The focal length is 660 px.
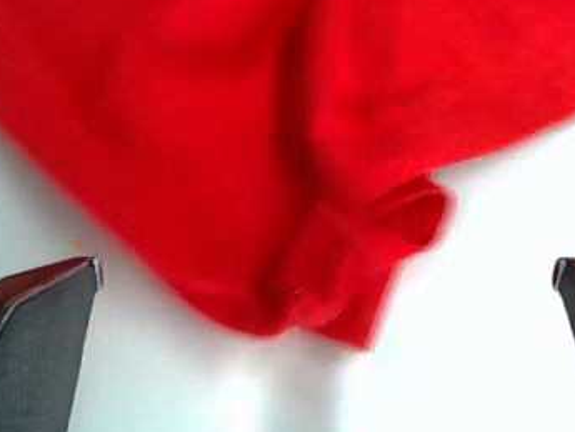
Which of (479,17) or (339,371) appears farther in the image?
(479,17)

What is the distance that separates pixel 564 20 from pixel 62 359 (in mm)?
207

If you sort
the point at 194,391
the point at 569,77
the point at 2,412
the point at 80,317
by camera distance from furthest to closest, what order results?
the point at 569,77 > the point at 194,391 > the point at 80,317 > the point at 2,412

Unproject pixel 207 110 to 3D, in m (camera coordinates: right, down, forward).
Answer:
(-0.020, -0.027, 0.166)

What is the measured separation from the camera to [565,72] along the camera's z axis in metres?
0.214

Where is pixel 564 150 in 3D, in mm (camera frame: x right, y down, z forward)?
(85, -20, 199)

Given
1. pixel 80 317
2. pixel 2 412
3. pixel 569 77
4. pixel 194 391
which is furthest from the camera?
pixel 569 77

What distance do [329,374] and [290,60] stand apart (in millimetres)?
86

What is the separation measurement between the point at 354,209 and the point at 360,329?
29 mm

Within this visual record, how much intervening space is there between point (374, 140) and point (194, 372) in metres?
0.074

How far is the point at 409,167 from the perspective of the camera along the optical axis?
6.62 inches

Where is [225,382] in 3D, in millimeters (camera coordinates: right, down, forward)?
(-13, 36, 141)

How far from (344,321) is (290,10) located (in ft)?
0.302

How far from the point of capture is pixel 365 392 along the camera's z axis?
0.483 ft

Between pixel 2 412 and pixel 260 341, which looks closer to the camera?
pixel 2 412

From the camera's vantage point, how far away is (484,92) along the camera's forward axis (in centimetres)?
19.7

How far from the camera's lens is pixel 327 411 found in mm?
144

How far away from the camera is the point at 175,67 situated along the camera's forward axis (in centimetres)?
16.7

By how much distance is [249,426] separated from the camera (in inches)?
5.48

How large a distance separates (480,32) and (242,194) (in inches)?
4.21

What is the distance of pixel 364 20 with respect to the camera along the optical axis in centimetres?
19.3

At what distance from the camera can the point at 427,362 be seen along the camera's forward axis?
0.152m

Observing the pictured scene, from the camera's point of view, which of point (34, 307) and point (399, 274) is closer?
point (34, 307)
